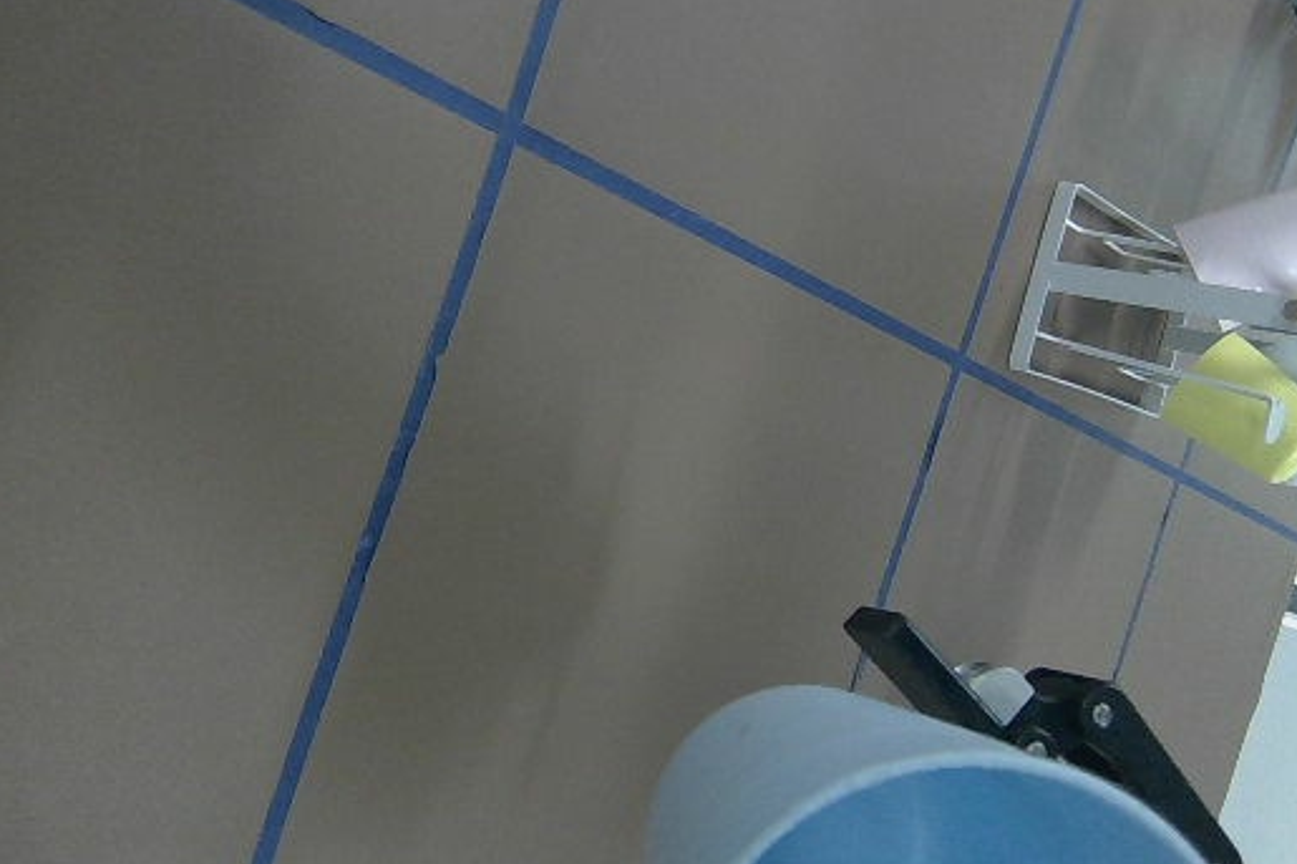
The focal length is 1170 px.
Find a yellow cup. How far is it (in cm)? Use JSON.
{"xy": [1225, 419], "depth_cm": 76.2}
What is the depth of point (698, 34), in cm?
55.4
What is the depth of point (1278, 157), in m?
1.03
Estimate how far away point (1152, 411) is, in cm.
95.9
